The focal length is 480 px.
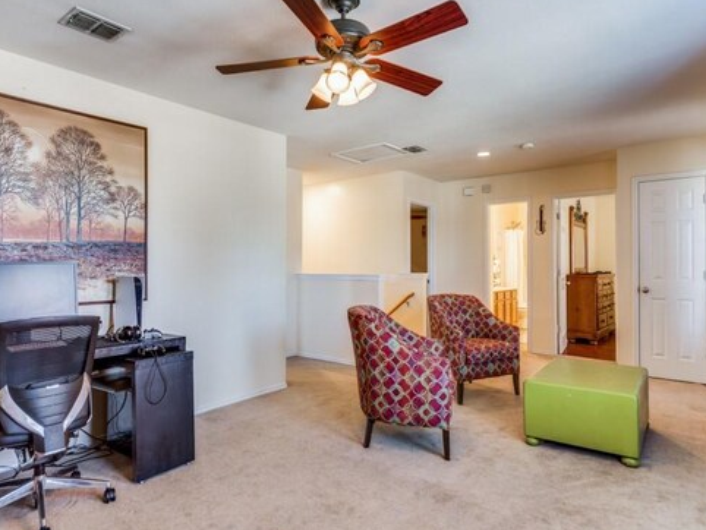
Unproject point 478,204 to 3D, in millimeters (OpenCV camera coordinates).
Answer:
(1798, -883, 6815)

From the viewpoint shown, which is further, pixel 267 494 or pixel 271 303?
pixel 271 303

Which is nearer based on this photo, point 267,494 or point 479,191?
point 267,494

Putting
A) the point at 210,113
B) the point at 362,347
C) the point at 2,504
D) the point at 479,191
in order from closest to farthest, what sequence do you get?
the point at 2,504
the point at 362,347
the point at 210,113
the point at 479,191

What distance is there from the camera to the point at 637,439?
2.86m

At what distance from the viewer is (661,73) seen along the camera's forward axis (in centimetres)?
309

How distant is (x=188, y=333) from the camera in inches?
150

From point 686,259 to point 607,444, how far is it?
283 centimetres

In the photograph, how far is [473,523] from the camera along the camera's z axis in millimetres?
2286

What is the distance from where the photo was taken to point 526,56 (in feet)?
9.24

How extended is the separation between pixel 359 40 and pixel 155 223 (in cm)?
221

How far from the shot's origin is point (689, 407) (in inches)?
158

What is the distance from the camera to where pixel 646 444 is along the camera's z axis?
324 cm

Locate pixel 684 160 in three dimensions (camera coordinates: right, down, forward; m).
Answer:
(3.32, -1.06, 4.75)

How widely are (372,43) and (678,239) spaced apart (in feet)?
14.1

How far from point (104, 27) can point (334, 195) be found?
14.8ft

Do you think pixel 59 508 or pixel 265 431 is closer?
pixel 59 508

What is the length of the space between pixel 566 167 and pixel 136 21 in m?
5.24

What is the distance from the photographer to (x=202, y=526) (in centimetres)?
228

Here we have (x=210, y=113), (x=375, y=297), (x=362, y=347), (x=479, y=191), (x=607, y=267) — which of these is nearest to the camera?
(x=362, y=347)

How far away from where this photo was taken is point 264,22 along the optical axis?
239 cm

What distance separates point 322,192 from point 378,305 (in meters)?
2.30

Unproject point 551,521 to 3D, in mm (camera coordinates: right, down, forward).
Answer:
(931, 1203, 2301)
